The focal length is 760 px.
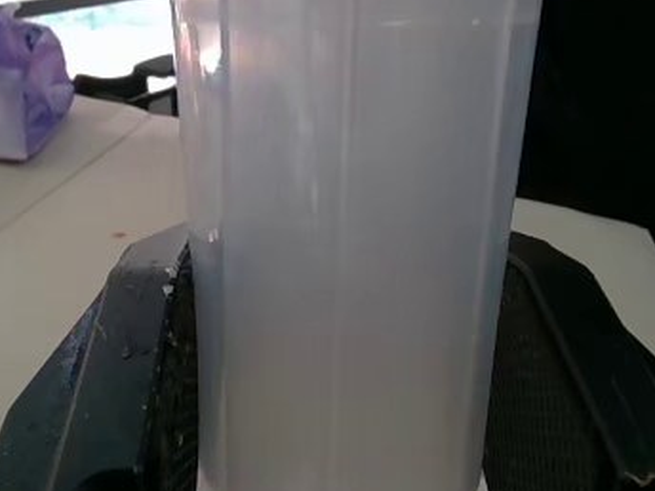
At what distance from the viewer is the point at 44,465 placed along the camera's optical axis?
0.06 meters

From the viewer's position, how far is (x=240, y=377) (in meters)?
0.08

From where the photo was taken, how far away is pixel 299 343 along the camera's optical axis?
80mm

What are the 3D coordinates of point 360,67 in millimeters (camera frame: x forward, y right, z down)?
(70, 3, -17)

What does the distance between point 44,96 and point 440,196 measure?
0.50 m

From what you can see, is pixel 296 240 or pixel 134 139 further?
pixel 134 139

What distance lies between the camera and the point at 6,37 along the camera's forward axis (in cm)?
48.8

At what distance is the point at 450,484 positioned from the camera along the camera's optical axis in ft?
0.30

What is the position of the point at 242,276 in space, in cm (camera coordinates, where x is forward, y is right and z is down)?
(8.0, -0.9, 0.3)

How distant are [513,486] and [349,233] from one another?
0.109 ft

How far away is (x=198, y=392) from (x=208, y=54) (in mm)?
40

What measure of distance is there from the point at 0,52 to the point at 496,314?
0.47m

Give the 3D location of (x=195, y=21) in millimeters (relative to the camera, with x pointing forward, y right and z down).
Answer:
(75, -14, -23)

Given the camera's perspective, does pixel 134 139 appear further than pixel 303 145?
Yes

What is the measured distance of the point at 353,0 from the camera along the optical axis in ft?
0.22

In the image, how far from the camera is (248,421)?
3.37 inches

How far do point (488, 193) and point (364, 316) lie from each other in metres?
0.02

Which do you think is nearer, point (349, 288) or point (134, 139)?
point (349, 288)

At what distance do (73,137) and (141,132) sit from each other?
55 millimetres

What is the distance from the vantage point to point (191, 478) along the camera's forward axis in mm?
84

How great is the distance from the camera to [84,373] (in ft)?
0.22
